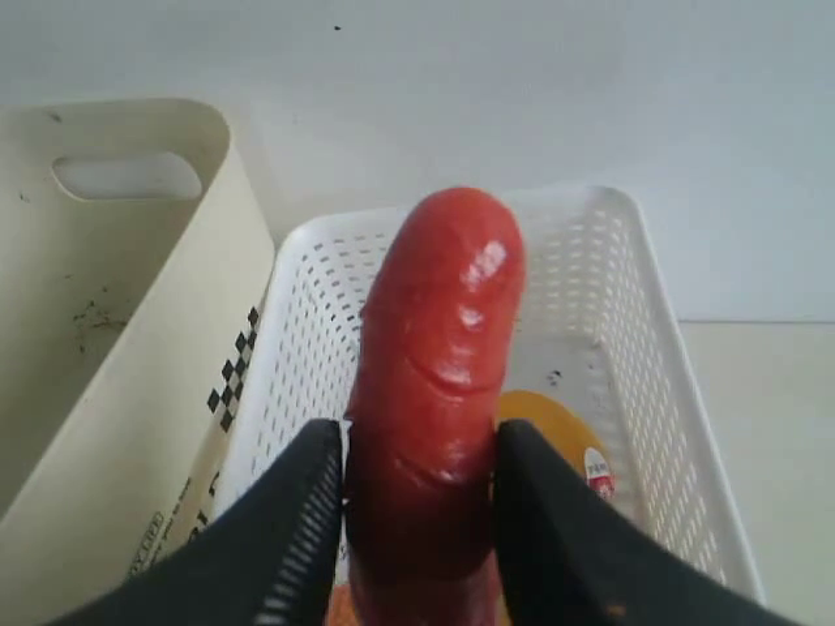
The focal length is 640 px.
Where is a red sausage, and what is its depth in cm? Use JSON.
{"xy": [437, 354], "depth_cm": 10.0}
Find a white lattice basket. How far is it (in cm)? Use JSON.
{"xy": [626, 339], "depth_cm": 26.4}
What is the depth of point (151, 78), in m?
0.266
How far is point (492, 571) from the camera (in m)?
0.109
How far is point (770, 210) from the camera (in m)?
0.261
